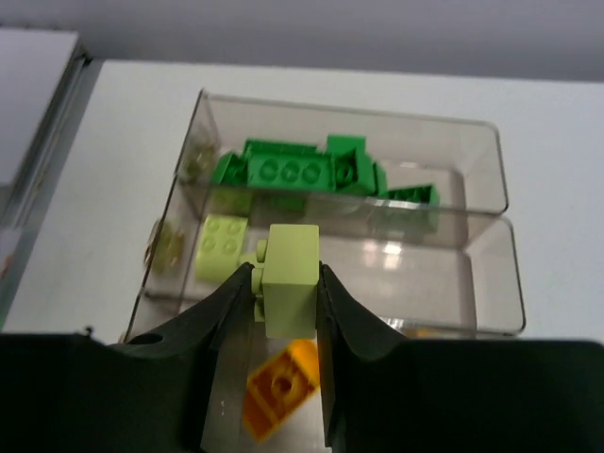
Operator: I need to know: is the spot at pixel x=76, y=421 over 1.9 cm from the camera?
A: No
B: Yes
Robot: B
Operator: Is the spot at pixel x=576, y=289 nearer than 10 cm to the camera or not?
A: Yes
B: No
Robot: B
Operator: Is the distance from the camera to the spot at pixel x=103, y=206 greater than the distance to the spot at pixel x=305, y=201?
A: No
B: Yes
Robot: B
Operator: What's the distance between the spot at pixel x=576, y=289 and the spot at pixel x=103, y=206?
A: 20.0 cm
B: 39.0 cm
Robot: B
Operator: camera to the spot at pixel x=418, y=331 distance pls
A: 47.6 cm
B: 22.4 cm
Robot: B
Operator: In this image, which is closer: the spot at pixel x=545, y=116 or the spot at pixel x=244, y=211?
A: the spot at pixel x=244, y=211
B: the spot at pixel x=545, y=116
Robot: A
